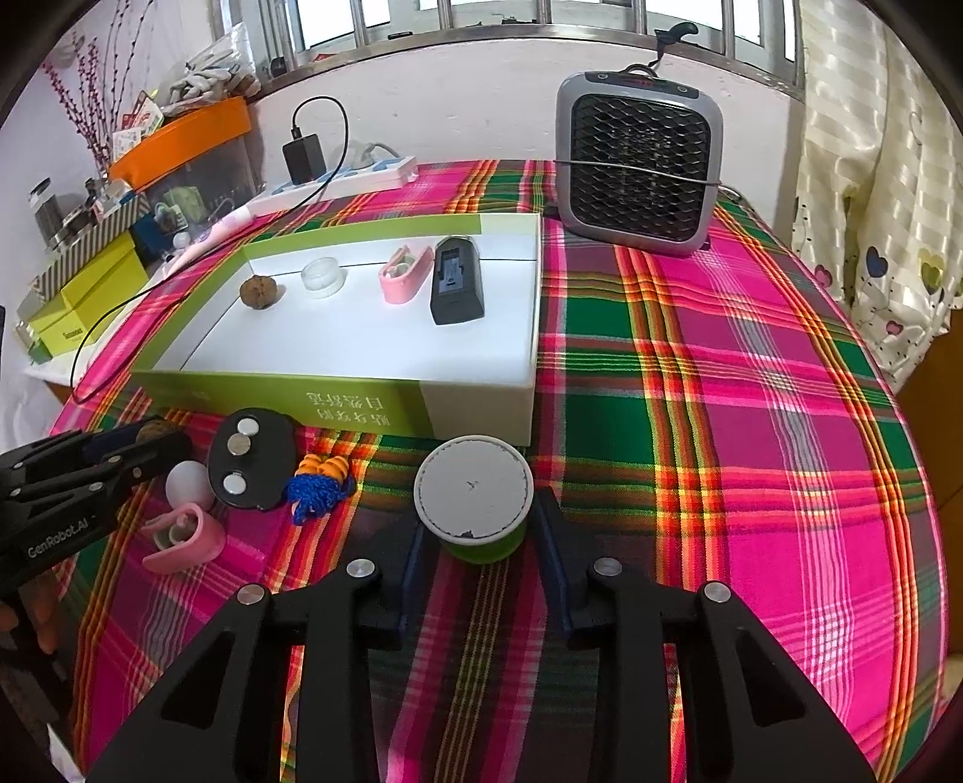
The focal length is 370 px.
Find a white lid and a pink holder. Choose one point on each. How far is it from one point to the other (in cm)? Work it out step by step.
White lid: at (473, 485), depth ≈ 10.3 cm
Pink holder: at (402, 276), depth ≈ 20.1 cm
Difference across the image ≈ 10.5 cm
Depth difference = 20.1 − 10.3 = 9.8 cm
Straight-line distance = √(difference across the image² + depth difference²) = √(10.5² + 9.8²) = 14.4 cm
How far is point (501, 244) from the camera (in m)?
0.225
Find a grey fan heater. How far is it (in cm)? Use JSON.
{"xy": [637, 140], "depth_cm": 17.6}
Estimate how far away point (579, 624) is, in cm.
6.5
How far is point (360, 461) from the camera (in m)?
0.144
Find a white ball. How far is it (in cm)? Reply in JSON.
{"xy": [188, 485], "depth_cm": 12.2}
